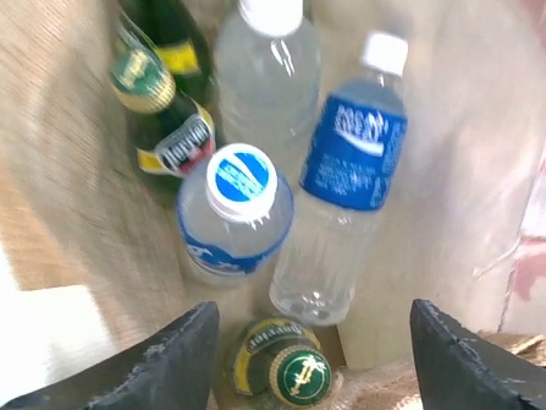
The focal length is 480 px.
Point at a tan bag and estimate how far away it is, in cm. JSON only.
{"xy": [479, 238], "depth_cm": 23.7}
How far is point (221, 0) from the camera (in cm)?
33.9
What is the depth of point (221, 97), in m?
0.291
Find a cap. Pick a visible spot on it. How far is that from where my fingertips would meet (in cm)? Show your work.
Where the fingertips would meet: pixel (313, 311), depth ≈ 14.9 cm
Cap: pixel (240, 171), depth ≈ 21.0 cm
Ahead = object depth − fingertip depth = 21.0 − 14.9 = 6.1 cm
Right of the fingertips ≈ -3.3 cm
Down from the fingertips ≈ -5.4 cm
Distance = √(ahead² + right² + down²) = √(6.1² + (-3.3)² + (-5.4)²) = 8.8 cm
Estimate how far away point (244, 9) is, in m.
0.236
